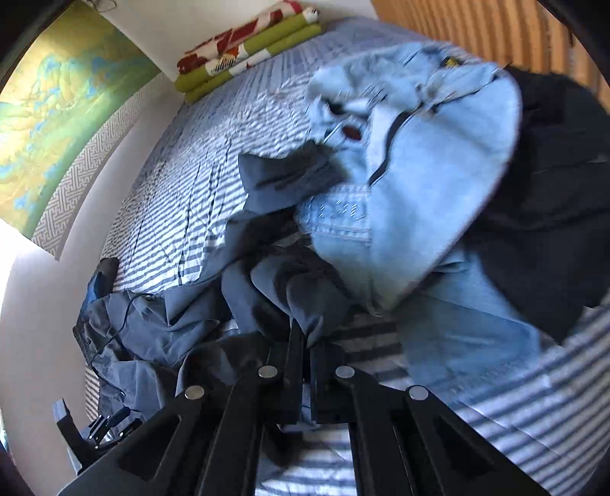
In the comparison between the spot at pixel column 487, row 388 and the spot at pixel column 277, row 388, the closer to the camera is the spot at pixel column 277, row 388.
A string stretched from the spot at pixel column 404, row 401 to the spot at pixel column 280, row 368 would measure 4.6 centimeters.
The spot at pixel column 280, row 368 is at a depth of 8.1 centimeters.
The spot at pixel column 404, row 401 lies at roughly 6.0 centimeters from the camera.
